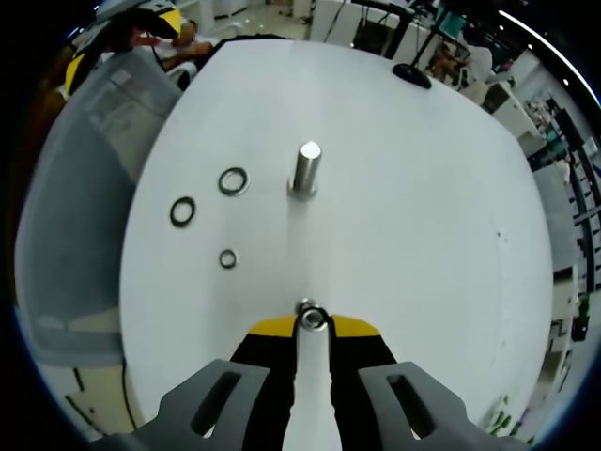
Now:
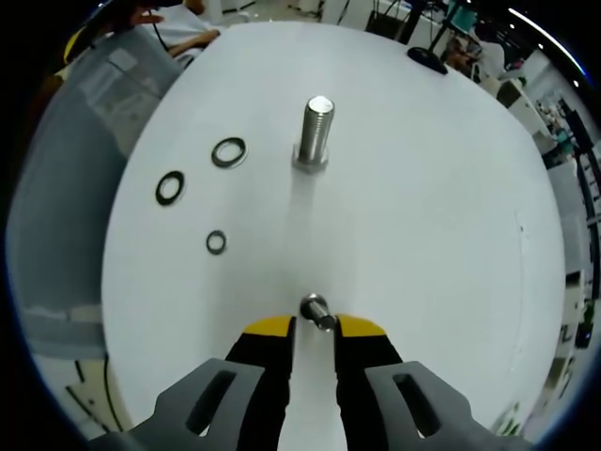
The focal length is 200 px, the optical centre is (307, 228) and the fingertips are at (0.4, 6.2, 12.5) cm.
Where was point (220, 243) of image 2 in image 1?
[232, 260]
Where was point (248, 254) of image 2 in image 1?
[254, 267]
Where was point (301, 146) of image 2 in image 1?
[295, 179]
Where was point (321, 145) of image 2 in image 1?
[311, 179]
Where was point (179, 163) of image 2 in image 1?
[188, 189]
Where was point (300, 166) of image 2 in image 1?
[295, 195]
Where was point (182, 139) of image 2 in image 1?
[189, 166]
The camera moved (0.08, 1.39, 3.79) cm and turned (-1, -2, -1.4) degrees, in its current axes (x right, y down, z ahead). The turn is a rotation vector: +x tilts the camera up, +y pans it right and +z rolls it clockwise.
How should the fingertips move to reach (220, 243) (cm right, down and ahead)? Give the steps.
In image 1: (232, 260)
Lens distortion: small
Without the rotation = (232, 260) rotated by (1, 2, 1.4) degrees = (239, 254)
Parallax in x = 239 - 220 = 19 px
Pixels from centre = 239 - 307 = -68 px
Depth = (focal length × move right - pixels from centre × move ahead) / parallax = (200 × 0.08 - (-68) × 3.79) / 19 = (16 - (-257.72)) / 19 = 273.72 / 19 = 14.4 cm
Right of the camera ≈ -6.7 cm
Down from the camera ≈ 1.2 cm
From the fingertips = (right, down, depth) - fingertips = (-6.7, 1.2, 14.4) - (0.4, 6.2, 12.5) = (-7.1, -5.0, 1.9) cm
Is that point where the fingertips would close? no
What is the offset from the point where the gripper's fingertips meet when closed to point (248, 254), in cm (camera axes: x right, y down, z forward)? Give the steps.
In image 1: (254, 267)
Lens distortion: small
Without the rotation = (254, 267) rotated by (1, 2, 1.4) degrees = (261, 262)
Parallax in x = 261 - 248 = 13 px
Pixels from centre = 261 - 307 = -46 px
Depth = (focal length × move right - pixels from centre × move ahead) / parallax = (200 × 0.08 - (-46) × 3.79) / 13 = (16 - (-174.34)) / 13 = 190.34 / 13 = 14.6 cm
Right of the camera ≈ -4.5 cm
Down from the camera ≈ 2.0 cm
From the fingertips = (right, down, depth) - fingertips = (-4.5, 2.0, 14.6) - (0.4, 6.2, 12.5) = (-4.9, -4.2, 2.1) cm
Is that point where the fingertips would close? no
